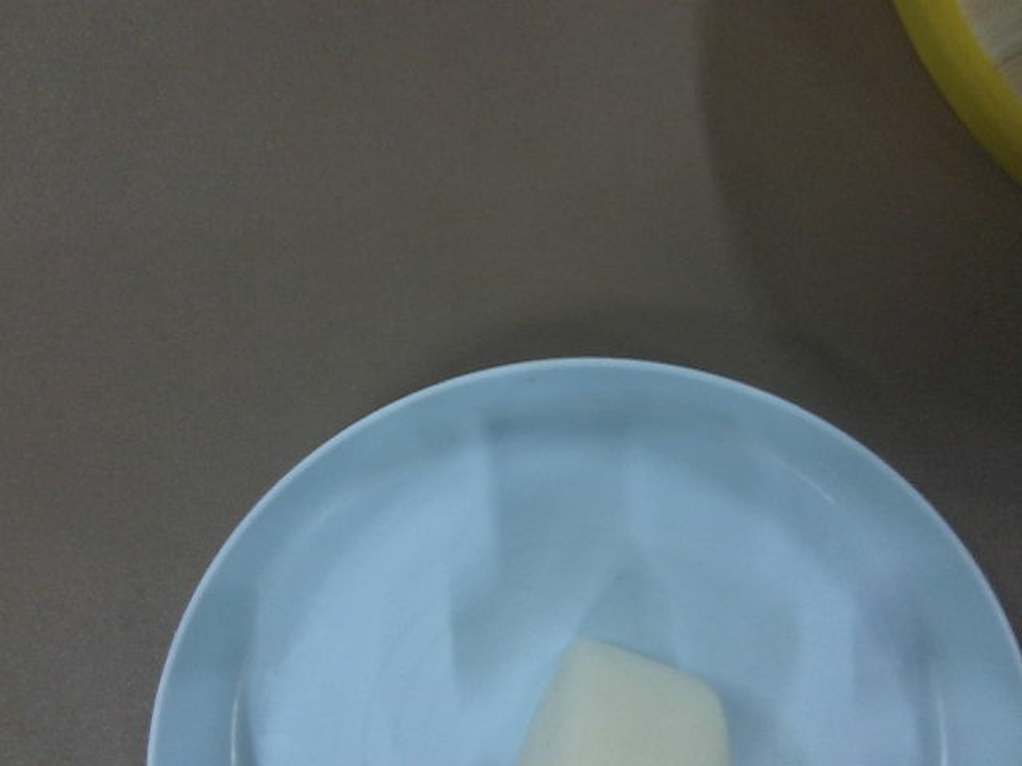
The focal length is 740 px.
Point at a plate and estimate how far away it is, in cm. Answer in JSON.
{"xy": [661, 511], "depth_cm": 16.8}
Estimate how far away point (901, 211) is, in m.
0.168
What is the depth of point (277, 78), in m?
0.170
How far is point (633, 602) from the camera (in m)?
0.170
